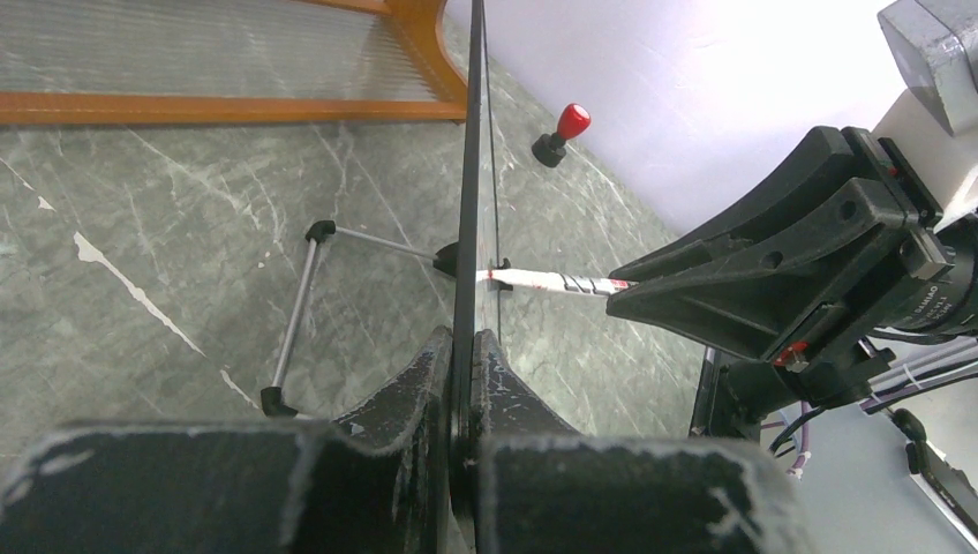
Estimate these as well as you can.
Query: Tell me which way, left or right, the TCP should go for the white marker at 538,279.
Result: right
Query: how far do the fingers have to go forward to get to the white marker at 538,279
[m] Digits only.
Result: 0.082
